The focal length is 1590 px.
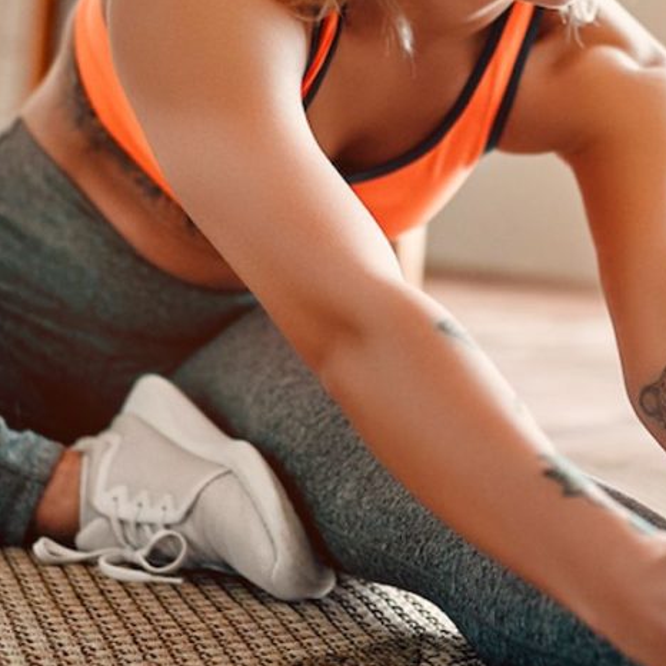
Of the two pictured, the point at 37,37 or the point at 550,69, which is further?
the point at 37,37

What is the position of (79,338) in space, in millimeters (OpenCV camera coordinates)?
(-209, 3, 1348)

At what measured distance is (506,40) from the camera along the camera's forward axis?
118 centimetres

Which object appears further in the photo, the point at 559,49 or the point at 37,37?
the point at 37,37

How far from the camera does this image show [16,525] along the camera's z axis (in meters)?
1.21

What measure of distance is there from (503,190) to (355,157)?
2408 millimetres

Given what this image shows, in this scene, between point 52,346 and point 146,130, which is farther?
point 52,346

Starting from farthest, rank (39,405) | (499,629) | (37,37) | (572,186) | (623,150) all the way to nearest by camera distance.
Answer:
(572,186)
(37,37)
(39,405)
(623,150)
(499,629)

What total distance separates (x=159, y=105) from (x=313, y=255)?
0.20 meters

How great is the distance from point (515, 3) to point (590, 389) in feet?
3.47

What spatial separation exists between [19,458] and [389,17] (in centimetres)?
42

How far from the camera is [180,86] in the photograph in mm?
1002

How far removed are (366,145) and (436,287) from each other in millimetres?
2092

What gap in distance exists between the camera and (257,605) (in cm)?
109

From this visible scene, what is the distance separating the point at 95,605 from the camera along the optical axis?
3.51ft

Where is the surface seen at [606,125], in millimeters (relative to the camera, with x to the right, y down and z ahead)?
(206, -156, 1181)

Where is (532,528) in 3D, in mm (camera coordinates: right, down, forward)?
(94, 92, 753)

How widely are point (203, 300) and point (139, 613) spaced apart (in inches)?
13.7

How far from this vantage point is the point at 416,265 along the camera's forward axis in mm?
2426

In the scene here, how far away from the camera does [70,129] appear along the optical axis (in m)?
1.35

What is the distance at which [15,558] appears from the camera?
118cm

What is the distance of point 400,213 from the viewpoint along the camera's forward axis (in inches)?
51.1

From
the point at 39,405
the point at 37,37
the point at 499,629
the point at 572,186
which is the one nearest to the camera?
the point at 499,629
